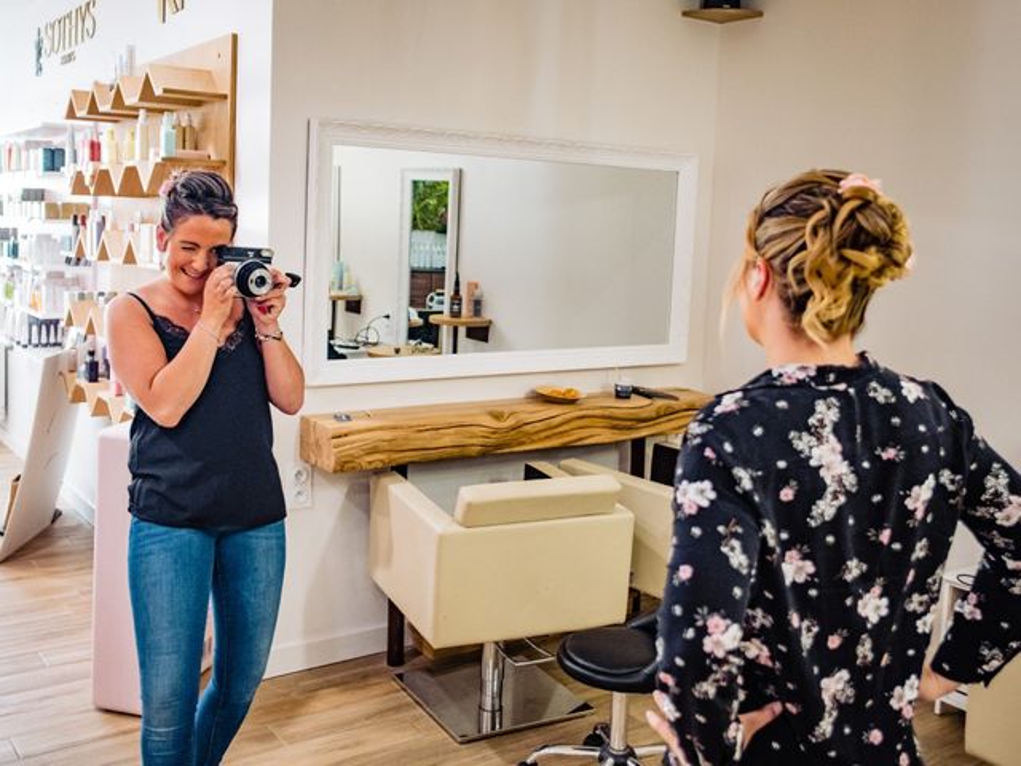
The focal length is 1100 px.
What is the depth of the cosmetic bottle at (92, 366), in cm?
441.8
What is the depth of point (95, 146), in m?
4.38
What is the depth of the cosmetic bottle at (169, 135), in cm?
353.1
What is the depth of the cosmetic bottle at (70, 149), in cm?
509.8
